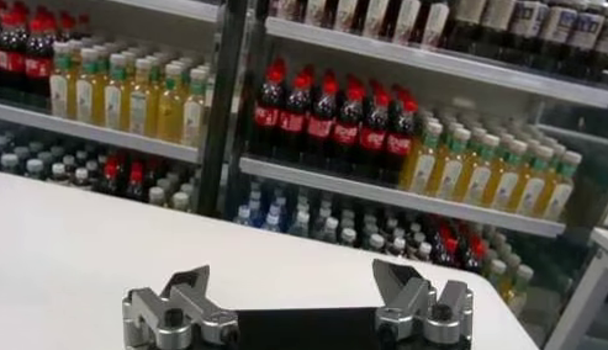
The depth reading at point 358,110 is 1.050 metres.
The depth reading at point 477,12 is 0.982 metres.
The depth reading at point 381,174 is 1.097 metres.
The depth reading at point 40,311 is 0.349 metres.
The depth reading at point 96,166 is 1.162 metres.
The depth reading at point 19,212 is 0.480 metres.
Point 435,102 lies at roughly 1.322 metres from the camera.
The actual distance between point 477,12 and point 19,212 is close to 1.001 metres.
